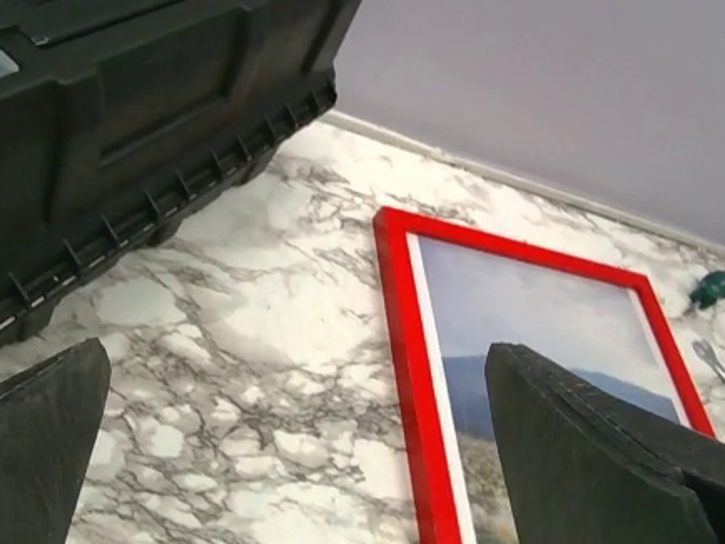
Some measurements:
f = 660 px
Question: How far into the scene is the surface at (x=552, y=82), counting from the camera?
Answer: 66.3 centimetres

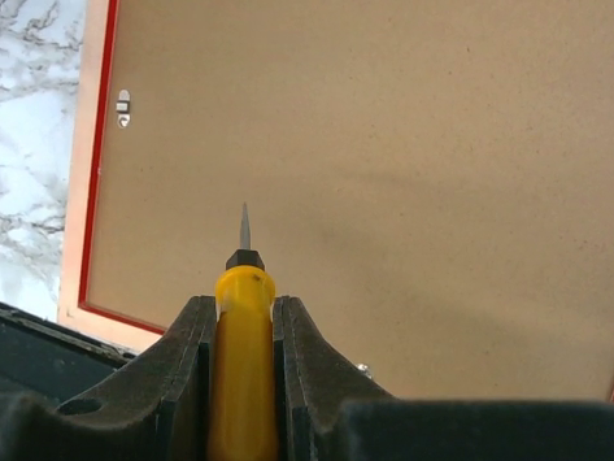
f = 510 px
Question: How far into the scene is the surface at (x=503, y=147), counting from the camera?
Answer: 26.2 centimetres

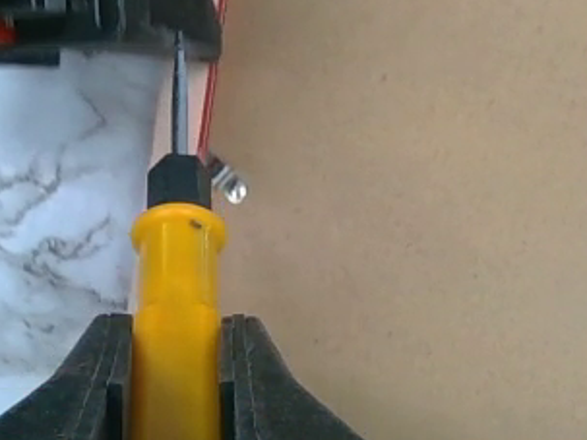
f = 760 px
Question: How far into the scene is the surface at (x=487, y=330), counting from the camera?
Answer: 23.6 centimetres

